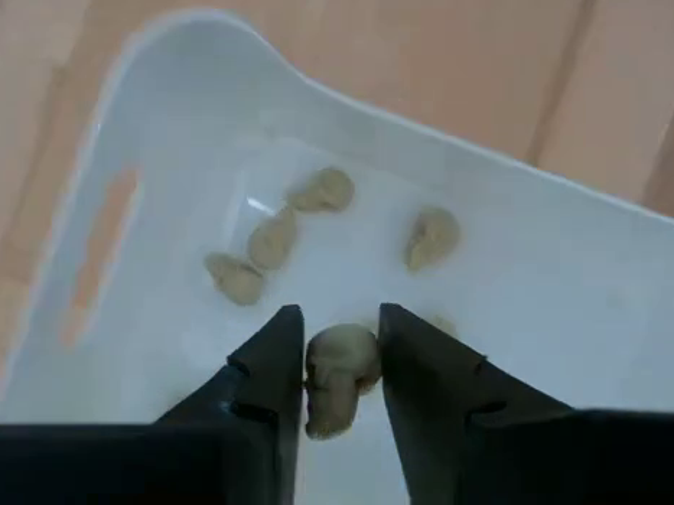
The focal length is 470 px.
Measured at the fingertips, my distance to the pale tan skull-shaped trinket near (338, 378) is 2.1 centimetres.
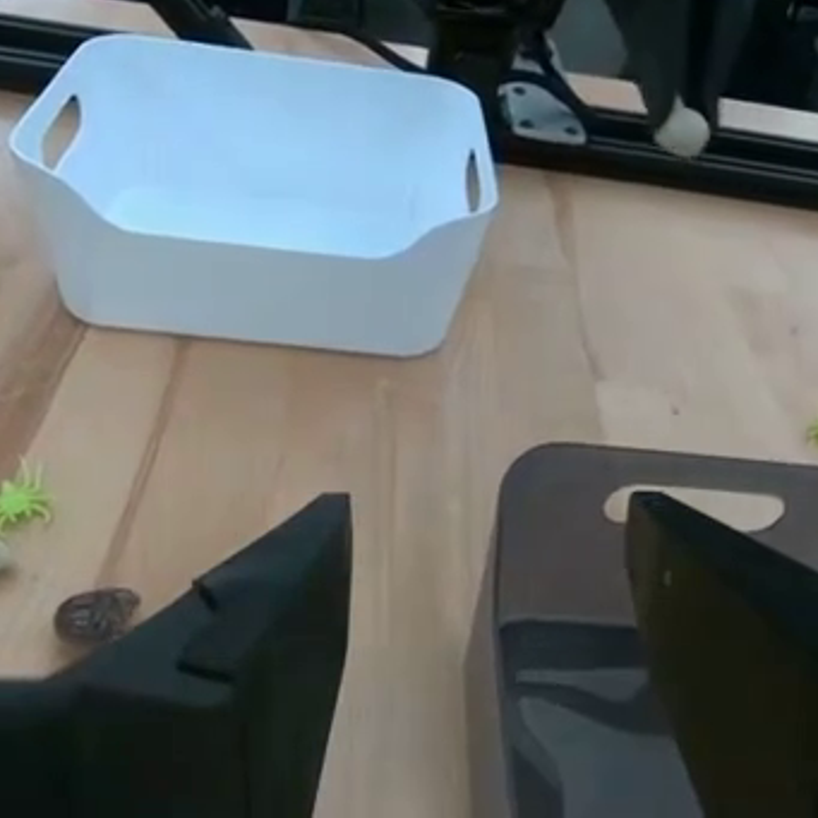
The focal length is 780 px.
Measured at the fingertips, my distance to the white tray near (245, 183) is 35.9 centimetres.
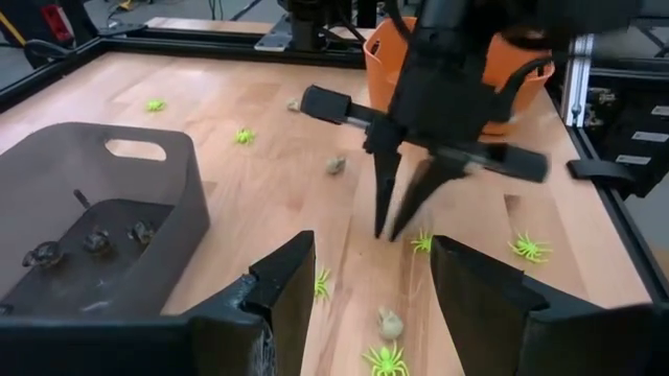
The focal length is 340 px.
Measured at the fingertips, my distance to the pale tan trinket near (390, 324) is 14.9 centimetres.
